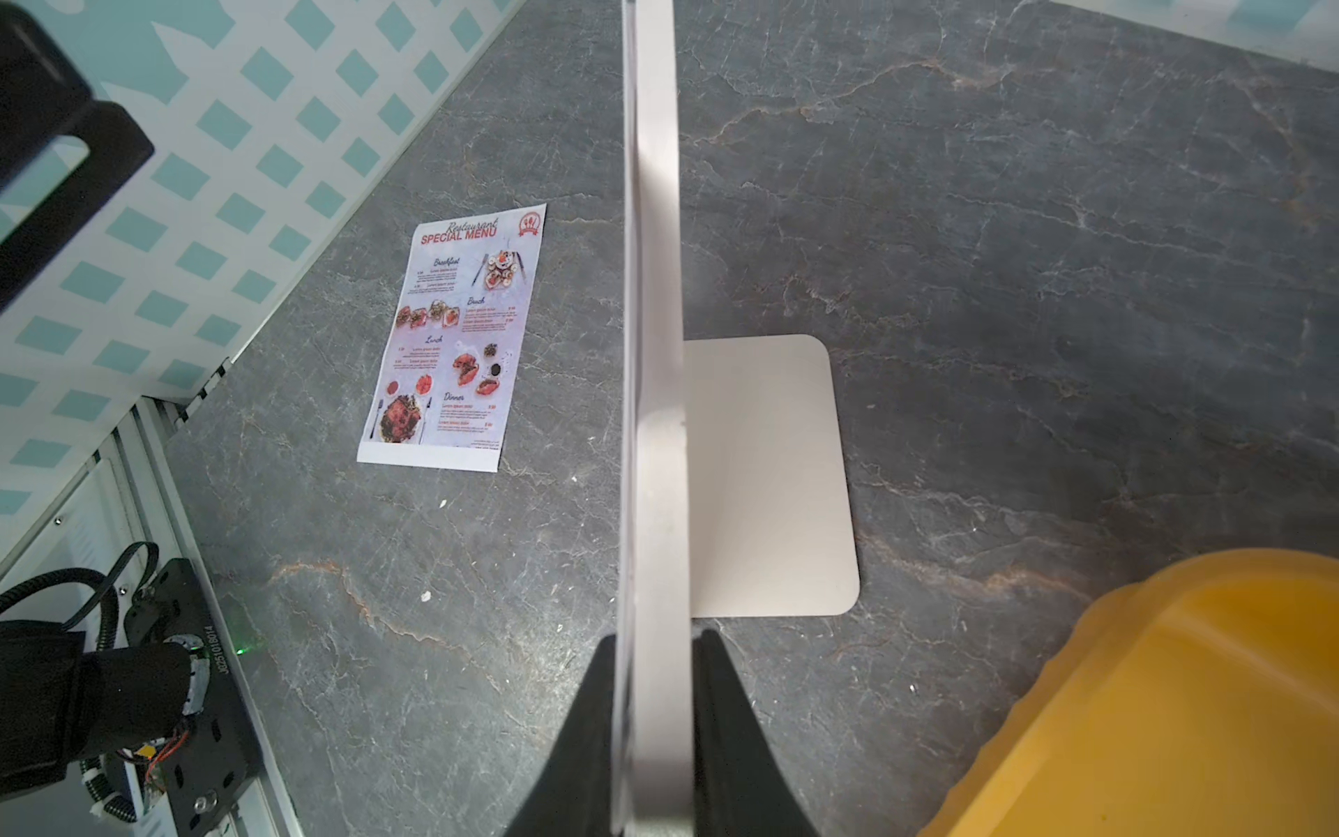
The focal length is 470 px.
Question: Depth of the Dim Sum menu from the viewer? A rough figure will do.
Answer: It's about 0.37m away.

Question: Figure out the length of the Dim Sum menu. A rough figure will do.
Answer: It measures roughly 0.21m.

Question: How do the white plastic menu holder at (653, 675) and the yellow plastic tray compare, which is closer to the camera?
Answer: The white plastic menu holder is nearer.

